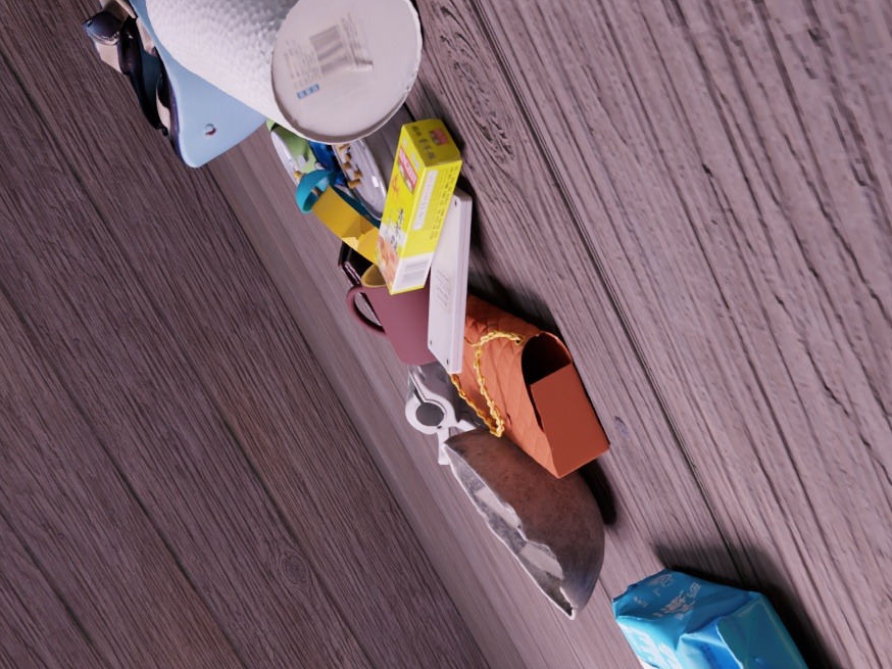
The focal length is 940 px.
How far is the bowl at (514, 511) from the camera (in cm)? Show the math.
Edge pixels: (445, 440), (585, 606)
Actual span across the view ≈ 18.2 cm
Span in pixels = sqrt((585 - 445)^2 + (606 - 440)^2) = 217 px
Depth = focal length * actual span / span in pixels = 940 * 18.2 / 217 = 78.8 cm
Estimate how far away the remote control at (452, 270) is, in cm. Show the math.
Edge pixels: (457, 190), (446, 372)
Actual span across the view ≈ 13.4 cm
Span in pixels = sqrt((457 - 446)^2 + (372 - 190)^2) = 182 px
Depth = focal length * actual span / span in pixels = 940 * 13.4 / 182 = 69.2 cm
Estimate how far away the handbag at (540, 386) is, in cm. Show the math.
Edge pixels: (468, 295), (601, 455)
Actual span across the view ≈ 16.1 cm
Span in pixels = sqrt((601 - 468)^2 + (455 - 295)^2) = 208 px
Depth = focal length * actual span / span in pixels = 940 * 16.1 / 208 = 72.8 cm
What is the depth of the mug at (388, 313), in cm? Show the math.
Edge pixels: (356, 284), (437, 360)
Actual span across the view ≈ 9.9 cm
Span in pixels = sqrt((437 - 356)^2 + (360 - 284)^2) = 111 px
Depth = focal length * actual span / span in pixels = 940 * 9.9 / 111 = 83.8 cm
